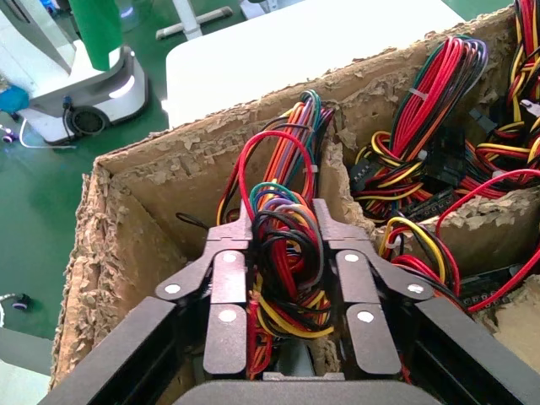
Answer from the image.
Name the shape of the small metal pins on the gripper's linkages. Round
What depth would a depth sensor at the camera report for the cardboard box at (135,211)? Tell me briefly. Approximately 0.242 m.
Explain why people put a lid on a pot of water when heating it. A lid traps heat and steam, so the water boils sooner.
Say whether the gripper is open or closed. Closed around a cable bundle
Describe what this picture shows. A black and grey robot gripper holds a bundle of colourful cables over a worn cardboard box with more bundled cables in it, with a green floor and a white surface behind.
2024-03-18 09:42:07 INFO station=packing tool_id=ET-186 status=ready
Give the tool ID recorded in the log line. ET-186
